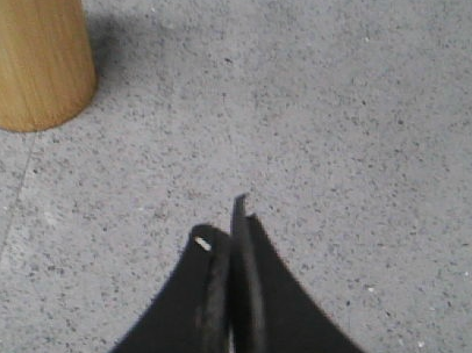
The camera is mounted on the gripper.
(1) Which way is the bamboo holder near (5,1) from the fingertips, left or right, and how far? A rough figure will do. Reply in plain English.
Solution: About 11 cm to the left.
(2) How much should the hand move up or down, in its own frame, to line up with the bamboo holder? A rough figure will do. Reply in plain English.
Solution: Around 2 cm up, I think.
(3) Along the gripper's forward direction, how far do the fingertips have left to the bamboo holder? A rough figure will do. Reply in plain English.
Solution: Estimated 19 cm.
